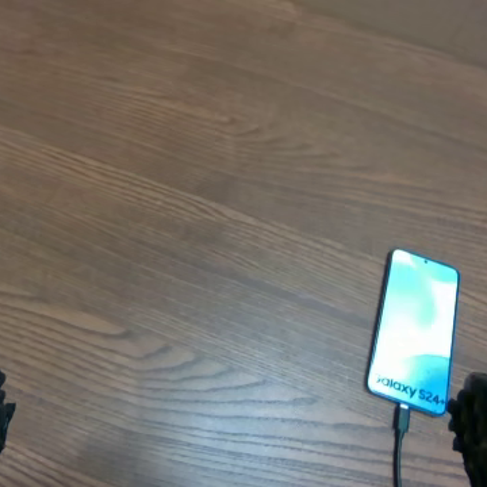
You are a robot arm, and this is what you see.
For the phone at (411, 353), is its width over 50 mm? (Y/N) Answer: Y.
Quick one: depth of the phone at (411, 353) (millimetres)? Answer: 423
